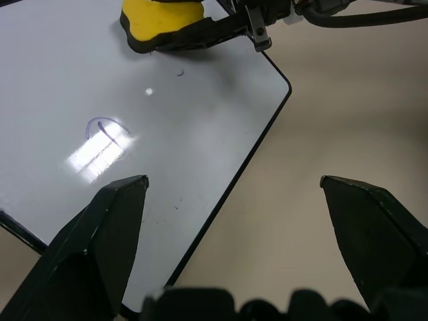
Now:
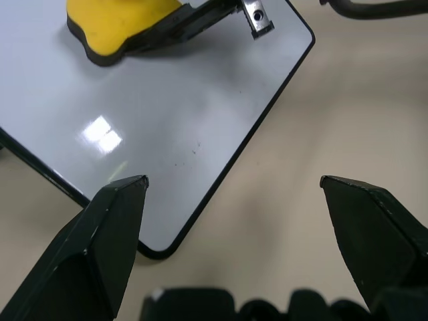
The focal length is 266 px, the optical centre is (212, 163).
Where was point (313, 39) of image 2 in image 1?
[289, 90]
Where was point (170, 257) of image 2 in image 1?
hidden
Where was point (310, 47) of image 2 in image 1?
[288, 95]
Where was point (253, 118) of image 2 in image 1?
[234, 167]
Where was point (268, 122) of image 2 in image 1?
[249, 169]
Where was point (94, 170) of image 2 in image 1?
hidden
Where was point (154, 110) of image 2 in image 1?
[140, 164]
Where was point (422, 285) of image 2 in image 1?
on the gripper
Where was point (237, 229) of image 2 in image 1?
[219, 279]
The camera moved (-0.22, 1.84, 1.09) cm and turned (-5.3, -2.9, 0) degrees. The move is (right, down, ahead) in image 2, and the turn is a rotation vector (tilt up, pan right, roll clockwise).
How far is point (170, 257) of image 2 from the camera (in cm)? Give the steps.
Same point in image 1: hidden, so can't triangulate
Estimated depth ≈ 15.7 cm
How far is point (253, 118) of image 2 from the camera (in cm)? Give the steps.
Same point in image 1: (234, 167)
Lens distortion: small
Corrected for the turn = (234, 167) rotated by (5.3, 2.9, 0) degrees = (248, 142)
Shift in y = 142 − 118 = 24 px
Pixels from centre = 142 − 163 = -21 px
Depth = (focal length × move down − pixels from centre × move ahead) ÷ shift = (266 × 1.84 − (-21) × 1.09) ÷ 24 = (489.44 − (-22.89)) ÷ 24 = 512.33 ÷ 24 = 21.3 cm
